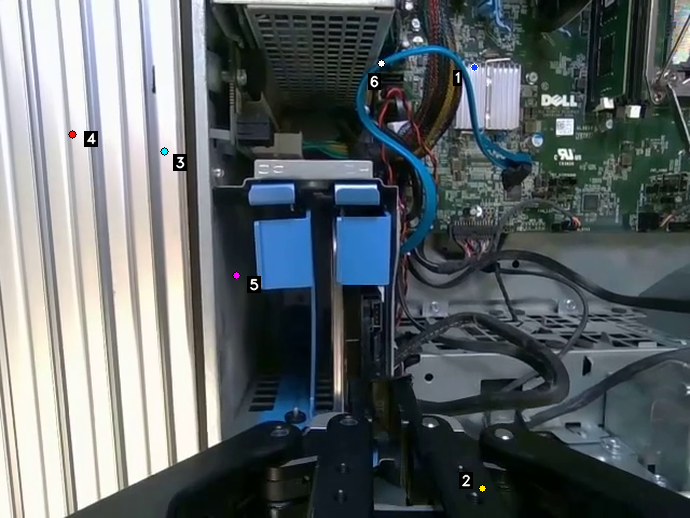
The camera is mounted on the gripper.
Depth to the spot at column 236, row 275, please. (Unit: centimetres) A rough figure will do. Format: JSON {"result_cm": 19}
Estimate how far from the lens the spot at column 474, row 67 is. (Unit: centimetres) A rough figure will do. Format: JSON {"result_cm": 29}
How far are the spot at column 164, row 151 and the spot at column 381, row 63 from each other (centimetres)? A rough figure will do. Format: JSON {"result_cm": 19}
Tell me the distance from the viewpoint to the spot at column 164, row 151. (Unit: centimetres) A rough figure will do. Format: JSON {"result_cm": 30}
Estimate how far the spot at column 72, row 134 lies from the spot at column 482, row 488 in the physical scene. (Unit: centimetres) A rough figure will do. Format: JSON {"result_cm": 33}
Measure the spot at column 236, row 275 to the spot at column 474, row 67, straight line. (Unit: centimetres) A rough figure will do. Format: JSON {"result_cm": 22}
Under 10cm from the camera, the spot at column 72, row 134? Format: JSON {"result": false}
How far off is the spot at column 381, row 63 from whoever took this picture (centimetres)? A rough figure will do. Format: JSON {"result_cm": 19}
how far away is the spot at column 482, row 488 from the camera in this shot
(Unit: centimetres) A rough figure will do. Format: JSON {"result_cm": 8}
